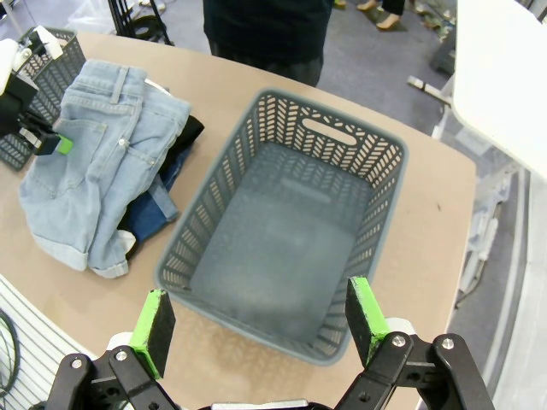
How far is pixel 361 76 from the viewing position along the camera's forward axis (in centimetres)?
175.8

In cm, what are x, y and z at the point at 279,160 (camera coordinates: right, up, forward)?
(1.2, 8.6, 50.4)

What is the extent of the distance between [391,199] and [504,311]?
5.082ft

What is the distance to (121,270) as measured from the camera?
408 millimetres

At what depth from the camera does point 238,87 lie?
561mm

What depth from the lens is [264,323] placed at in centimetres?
41.5

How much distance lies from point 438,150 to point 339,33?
178.8 centimetres

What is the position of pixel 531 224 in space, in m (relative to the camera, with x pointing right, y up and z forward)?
(1.570, -0.073, 1.408)

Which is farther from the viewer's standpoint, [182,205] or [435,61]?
[435,61]

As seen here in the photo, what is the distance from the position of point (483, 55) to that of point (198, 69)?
2.649ft

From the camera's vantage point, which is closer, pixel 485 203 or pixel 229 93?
pixel 229 93

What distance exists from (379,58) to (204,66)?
5.579ft

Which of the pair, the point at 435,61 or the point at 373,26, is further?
the point at 373,26

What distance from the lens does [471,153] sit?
158.2cm

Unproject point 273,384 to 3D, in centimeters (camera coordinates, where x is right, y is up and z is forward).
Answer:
(0.1, -24.4, 39.1)

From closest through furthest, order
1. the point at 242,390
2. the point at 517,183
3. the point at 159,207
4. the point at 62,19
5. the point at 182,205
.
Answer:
the point at 242,390 → the point at 159,207 → the point at 182,205 → the point at 517,183 → the point at 62,19

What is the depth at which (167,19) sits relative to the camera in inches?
74.58

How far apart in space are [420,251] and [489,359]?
1.351m

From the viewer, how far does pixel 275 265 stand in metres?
0.446

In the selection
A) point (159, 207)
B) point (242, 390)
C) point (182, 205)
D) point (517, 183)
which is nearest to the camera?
point (242, 390)

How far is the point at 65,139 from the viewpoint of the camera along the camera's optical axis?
362mm

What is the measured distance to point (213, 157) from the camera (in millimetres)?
507

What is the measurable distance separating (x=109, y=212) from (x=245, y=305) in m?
0.227
